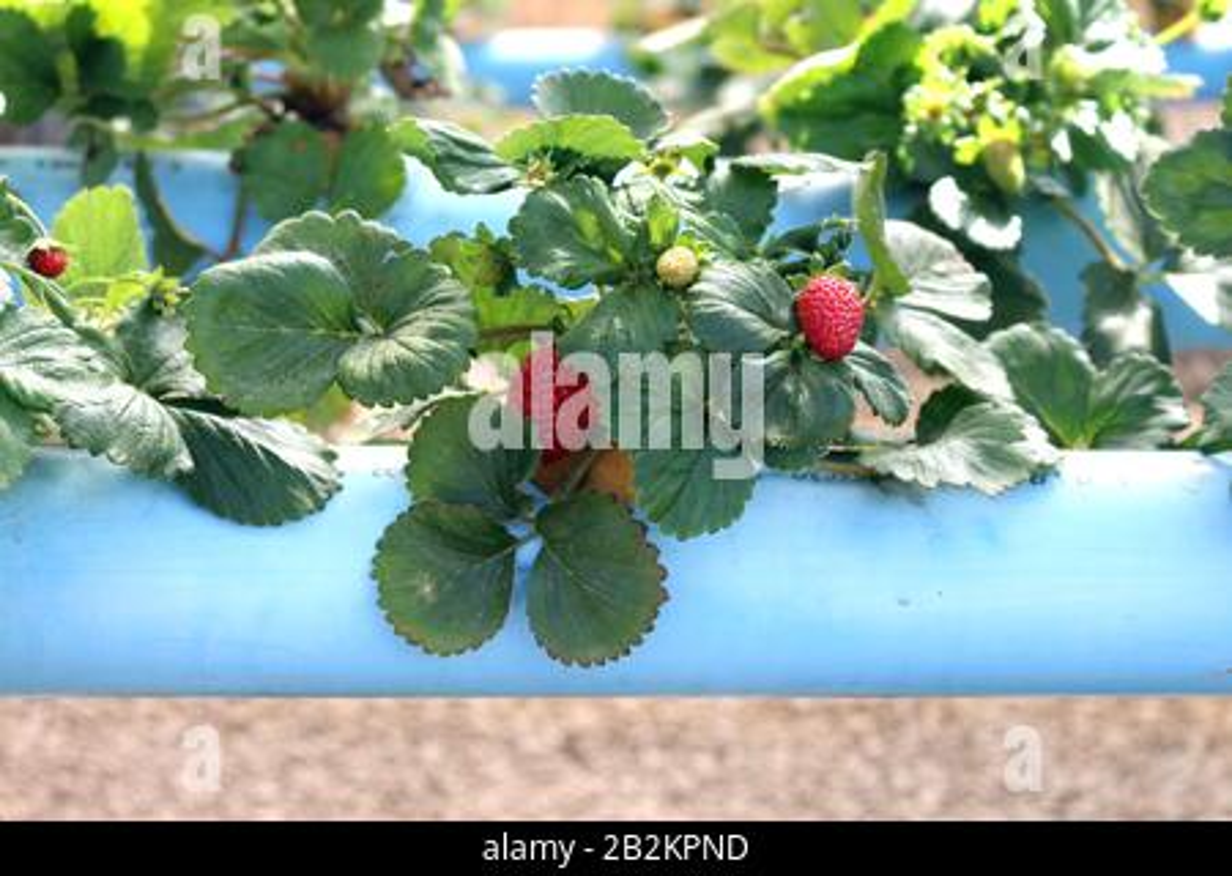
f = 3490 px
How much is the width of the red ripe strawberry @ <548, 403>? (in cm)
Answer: 2.9 cm
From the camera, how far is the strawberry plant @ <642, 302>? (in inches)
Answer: 52.7 in
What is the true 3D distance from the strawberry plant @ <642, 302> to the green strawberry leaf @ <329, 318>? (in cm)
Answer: 12.2 cm
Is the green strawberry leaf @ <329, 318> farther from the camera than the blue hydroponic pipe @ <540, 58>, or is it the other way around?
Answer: the blue hydroponic pipe
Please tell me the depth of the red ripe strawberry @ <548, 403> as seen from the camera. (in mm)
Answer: 1359 mm
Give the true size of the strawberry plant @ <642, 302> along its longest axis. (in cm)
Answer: 40.2 cm
